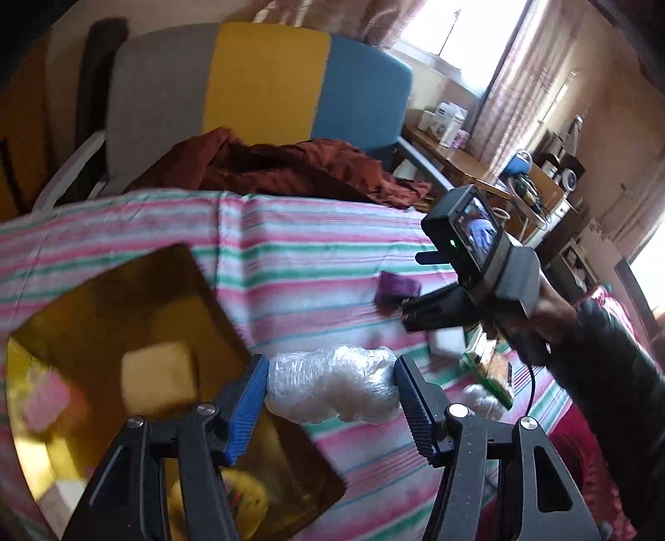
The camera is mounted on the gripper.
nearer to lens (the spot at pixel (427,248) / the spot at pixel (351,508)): The spot at pixel (351,508).
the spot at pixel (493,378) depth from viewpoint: 26.2 cm.
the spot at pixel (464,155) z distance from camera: 115.8 cm.
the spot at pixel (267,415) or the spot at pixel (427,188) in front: The spot at pixel (267,415).
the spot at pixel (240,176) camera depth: 43.3 cm.
